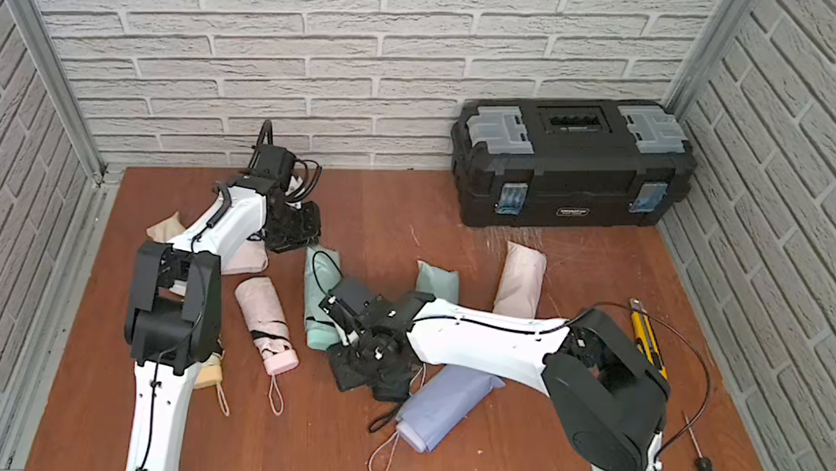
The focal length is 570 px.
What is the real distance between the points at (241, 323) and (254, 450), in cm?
21.4
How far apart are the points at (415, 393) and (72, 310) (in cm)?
62.3
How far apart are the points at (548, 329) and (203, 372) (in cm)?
57.3
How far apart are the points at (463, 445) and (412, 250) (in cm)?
37.5
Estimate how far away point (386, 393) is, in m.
0.904
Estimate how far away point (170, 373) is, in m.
0.634
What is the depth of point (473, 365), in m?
0.600
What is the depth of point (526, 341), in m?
0.553
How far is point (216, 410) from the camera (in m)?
0.889
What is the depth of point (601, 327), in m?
0.535
